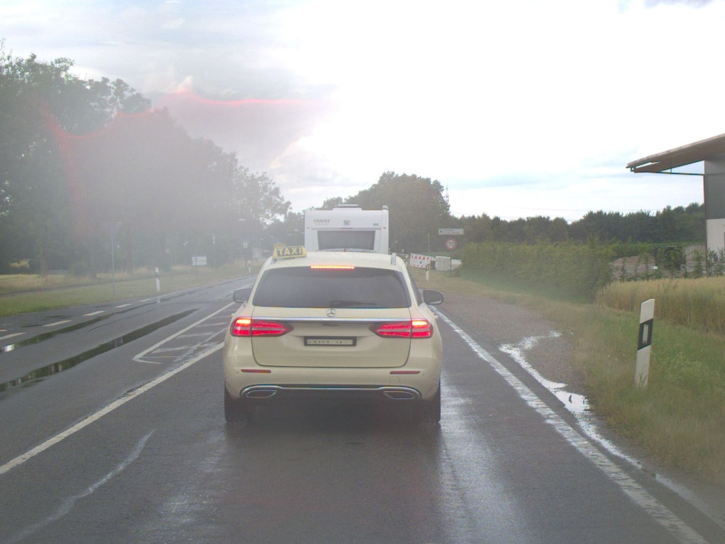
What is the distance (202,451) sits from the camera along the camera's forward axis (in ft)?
39.6

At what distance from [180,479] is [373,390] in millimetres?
2445

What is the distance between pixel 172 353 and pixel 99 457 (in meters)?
11.2

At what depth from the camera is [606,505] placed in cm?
913

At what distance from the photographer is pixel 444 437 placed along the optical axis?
41.3 ft

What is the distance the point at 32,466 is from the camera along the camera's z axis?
11060 mm

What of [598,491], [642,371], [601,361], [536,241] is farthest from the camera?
[536,241]

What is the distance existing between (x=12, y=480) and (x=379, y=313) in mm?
3375

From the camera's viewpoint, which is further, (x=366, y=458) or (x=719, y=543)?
(x=366, y=458)

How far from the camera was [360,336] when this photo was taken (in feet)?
41.2

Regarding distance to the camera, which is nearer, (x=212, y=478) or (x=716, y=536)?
(x=716, y=536)

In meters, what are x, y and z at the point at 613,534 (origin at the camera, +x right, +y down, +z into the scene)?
(1.31, 1.36, 8.30)

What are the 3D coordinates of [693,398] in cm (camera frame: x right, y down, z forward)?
(280, 106, 1349)

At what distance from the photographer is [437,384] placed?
41.1ft

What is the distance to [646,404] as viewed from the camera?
13.7 meters

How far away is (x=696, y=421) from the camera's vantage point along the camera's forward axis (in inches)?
483

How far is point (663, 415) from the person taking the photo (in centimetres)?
1269

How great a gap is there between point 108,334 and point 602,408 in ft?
49.4

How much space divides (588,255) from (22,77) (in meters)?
23.9

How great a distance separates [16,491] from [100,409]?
5.13m

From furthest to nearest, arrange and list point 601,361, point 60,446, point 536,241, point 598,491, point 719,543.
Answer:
point 536,241 → point 601,361 → point 60,446 → point 598,491 → point 719,543

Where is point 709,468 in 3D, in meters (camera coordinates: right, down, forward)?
(2.29, 1.29, 10.50)

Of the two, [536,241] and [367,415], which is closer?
[367,415]
